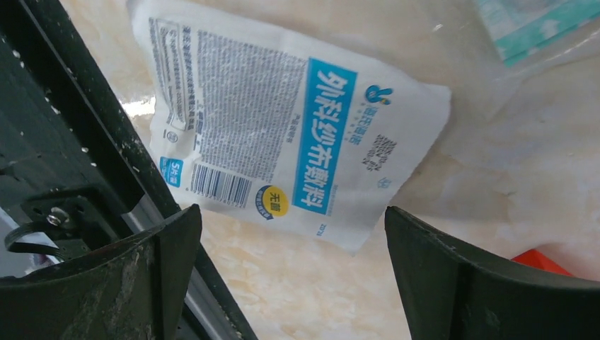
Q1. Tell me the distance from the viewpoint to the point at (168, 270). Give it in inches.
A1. ~4.3 in.

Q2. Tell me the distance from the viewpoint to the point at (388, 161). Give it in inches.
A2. ~5.0 in.

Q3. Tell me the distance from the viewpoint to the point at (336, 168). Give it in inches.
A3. ~5.2 in.

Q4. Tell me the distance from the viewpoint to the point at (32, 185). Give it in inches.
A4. ~8.0 in.

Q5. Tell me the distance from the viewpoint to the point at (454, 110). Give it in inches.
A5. ~4.7 in.

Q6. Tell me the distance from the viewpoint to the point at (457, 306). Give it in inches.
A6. ~3.2 in.

